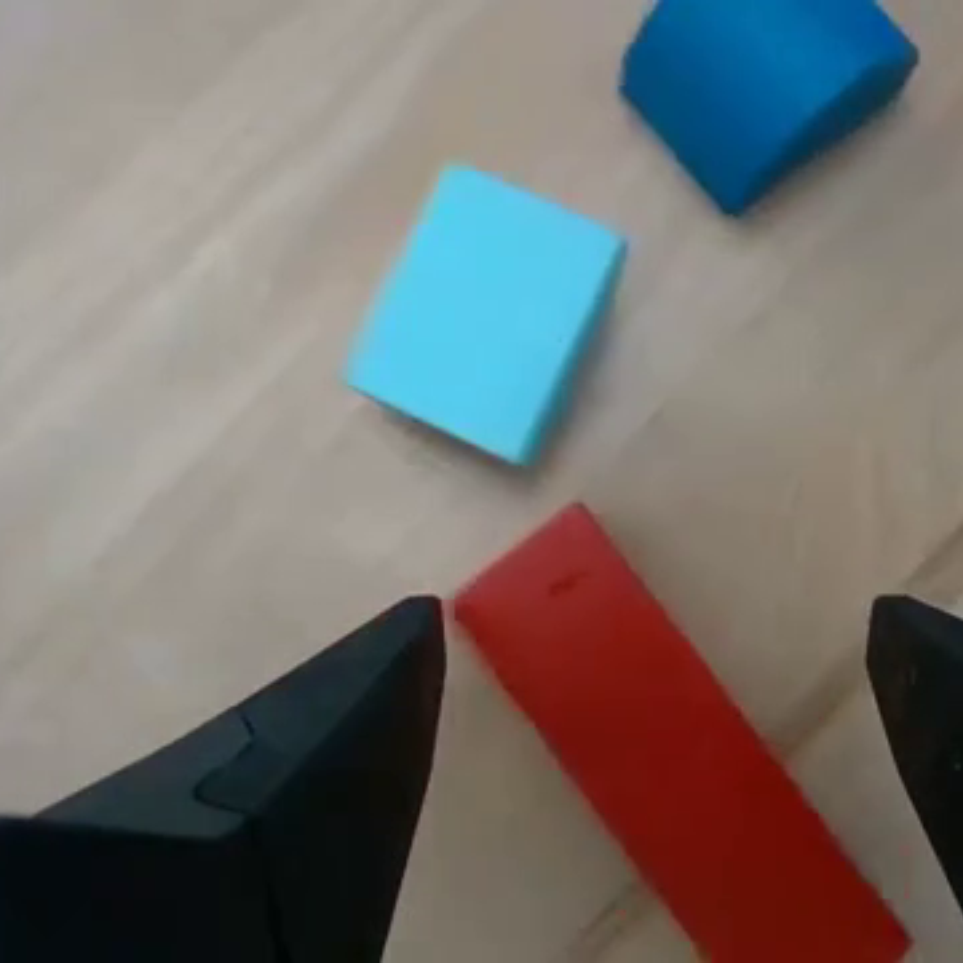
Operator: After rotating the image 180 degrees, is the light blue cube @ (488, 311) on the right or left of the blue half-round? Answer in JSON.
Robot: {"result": "right"}
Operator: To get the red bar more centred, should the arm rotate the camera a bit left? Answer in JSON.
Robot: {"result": "no"}
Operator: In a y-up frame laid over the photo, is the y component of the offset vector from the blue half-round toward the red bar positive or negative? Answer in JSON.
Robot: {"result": "negative"}
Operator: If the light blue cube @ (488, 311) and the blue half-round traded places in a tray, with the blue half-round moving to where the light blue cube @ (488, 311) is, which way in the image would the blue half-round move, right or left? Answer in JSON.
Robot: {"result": "left"}
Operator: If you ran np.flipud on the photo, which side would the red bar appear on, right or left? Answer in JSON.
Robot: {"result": "right"}
